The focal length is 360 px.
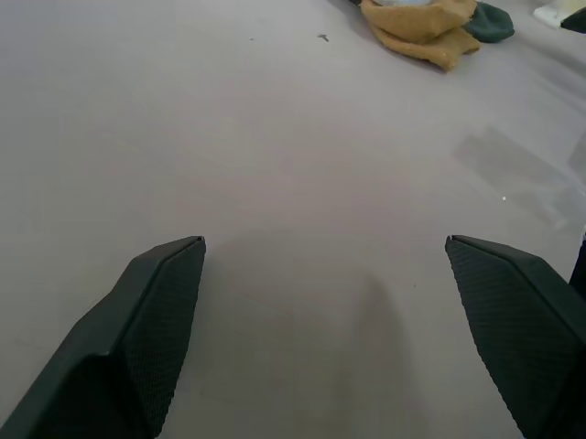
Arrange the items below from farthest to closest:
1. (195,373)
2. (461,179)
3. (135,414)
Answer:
(461,179) → (195,373) → (135,414)

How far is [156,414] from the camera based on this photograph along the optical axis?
67 mm

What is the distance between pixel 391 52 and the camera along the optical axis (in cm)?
23.2

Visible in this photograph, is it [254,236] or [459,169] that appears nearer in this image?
[254,236]

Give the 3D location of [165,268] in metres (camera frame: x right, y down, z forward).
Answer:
(-0.027, 0.010, 0.075)

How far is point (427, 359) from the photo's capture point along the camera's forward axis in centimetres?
10.5

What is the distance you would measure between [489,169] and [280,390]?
6.10 inches

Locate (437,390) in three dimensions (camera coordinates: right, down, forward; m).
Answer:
(0.039, 0.047, 0.099)

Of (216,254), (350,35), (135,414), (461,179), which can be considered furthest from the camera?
(350,35)

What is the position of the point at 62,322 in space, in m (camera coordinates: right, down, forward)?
(-0.053, 0.023, 0.081)

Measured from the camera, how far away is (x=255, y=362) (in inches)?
3.56

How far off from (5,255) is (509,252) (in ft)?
0.387

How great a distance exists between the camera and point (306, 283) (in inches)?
4.32

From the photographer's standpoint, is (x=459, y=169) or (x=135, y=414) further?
(x=459, y=169)

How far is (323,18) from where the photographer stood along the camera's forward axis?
236mm

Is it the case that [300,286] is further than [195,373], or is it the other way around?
[300,286]

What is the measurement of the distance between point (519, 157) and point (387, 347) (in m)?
0.153

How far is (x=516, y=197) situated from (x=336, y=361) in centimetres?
13.4

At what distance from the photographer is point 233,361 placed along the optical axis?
8.8cm

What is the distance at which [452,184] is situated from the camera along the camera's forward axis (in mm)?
166

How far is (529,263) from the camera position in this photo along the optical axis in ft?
0.235

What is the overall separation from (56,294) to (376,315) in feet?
0.282

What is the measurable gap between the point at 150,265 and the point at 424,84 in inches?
7.92
